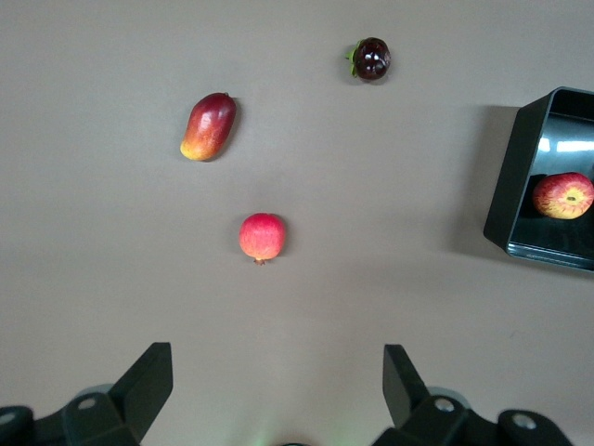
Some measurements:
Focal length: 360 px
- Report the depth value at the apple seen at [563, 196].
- 53.9 cm
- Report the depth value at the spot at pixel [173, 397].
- 71.9 cm
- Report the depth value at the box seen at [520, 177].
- 52.7 cm
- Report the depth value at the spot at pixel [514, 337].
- 64.8 cm
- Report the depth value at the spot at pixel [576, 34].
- 56.1 cm
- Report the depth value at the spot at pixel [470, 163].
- 60.4 cm
